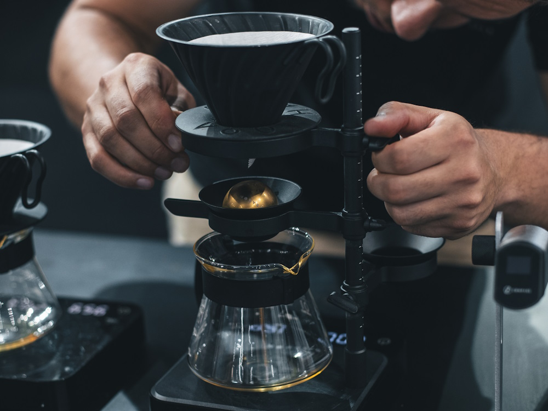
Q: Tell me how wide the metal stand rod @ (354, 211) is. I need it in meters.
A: approx. 0.013 m
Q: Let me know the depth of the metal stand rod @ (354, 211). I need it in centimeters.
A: approx. 63.3 cm
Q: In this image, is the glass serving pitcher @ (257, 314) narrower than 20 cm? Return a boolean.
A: true
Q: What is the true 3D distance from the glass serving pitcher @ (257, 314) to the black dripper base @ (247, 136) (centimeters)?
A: approx. 14.1 cm
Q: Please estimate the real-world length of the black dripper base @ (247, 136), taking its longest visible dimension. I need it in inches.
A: approx. 3.4 in
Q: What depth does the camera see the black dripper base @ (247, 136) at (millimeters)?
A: approx. 601 mm
